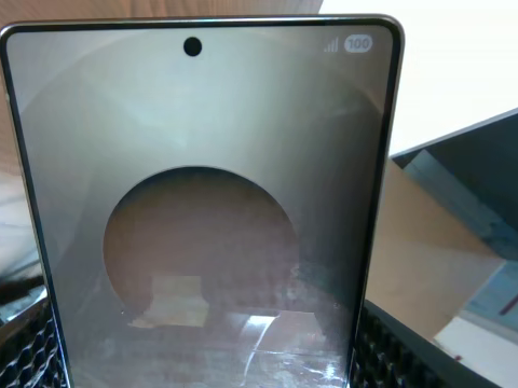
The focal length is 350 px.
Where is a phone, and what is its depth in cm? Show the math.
Location: (202, 124)
Opposite edges: (29, 203), (377, 200)
Size in pixels = √((377 − 29)² + (203 − 200)²) = 348 px
Real size ≈ 7.7 cm
Distance = focal length × real size / size in pixels = 350 × 7.7 / 348 = 7.7 cm
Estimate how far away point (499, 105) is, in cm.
55.8
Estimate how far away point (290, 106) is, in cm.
7.0
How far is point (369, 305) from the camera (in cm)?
8.5
